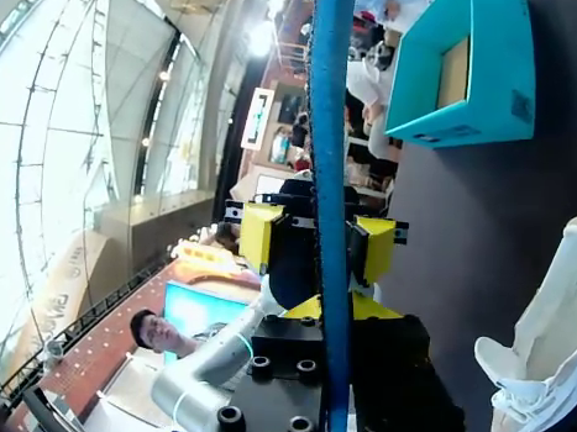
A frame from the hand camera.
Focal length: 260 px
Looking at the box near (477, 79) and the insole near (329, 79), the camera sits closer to the insole.
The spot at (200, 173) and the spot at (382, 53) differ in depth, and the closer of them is the spot at (382, 53).
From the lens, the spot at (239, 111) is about 694 cm away.
